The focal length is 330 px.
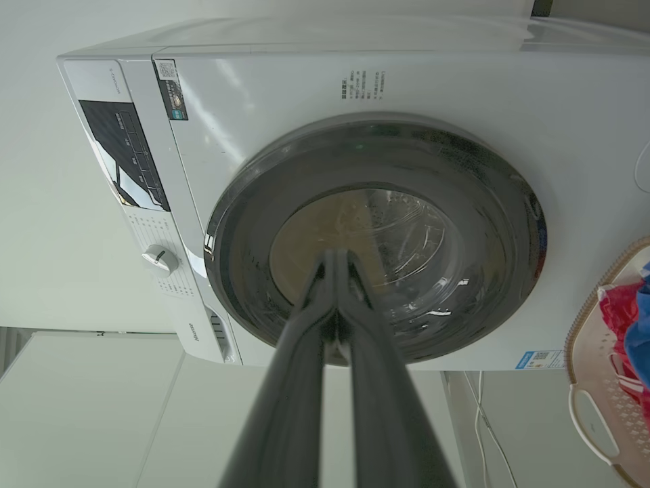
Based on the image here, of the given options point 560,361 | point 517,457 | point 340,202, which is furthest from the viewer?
point 517,457

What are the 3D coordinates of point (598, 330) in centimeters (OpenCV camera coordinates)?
(42.8, 13.5, 50.3)

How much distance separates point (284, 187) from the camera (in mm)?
403

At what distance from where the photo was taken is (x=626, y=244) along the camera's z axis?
483mm

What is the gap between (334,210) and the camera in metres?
0.50

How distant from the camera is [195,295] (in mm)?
602

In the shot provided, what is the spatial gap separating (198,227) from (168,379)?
1.34m

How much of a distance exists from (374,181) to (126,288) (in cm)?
148.8

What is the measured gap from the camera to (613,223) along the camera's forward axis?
0.46 metres

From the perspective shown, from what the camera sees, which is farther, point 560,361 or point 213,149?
point 560,361

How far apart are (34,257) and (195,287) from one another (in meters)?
1.33

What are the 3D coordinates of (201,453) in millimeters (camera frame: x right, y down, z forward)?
(-478, 807, 1288)

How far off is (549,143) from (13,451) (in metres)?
2.06

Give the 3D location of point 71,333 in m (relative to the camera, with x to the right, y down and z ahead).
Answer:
(-1.370, 0.485, 1.801)

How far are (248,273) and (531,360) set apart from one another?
60.3cm

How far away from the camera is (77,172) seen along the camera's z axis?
1.15 meters

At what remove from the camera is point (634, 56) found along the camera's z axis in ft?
1.09

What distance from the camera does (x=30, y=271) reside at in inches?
58.61

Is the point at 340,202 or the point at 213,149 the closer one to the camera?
the point at 213,149

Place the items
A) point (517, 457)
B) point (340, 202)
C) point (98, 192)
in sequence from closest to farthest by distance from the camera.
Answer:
point (340, 202) < point (517, 457) < point (98, 192)

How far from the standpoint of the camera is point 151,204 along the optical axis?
0.49 meters

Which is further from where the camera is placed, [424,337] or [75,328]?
[75,328]

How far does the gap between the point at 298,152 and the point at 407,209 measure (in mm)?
210
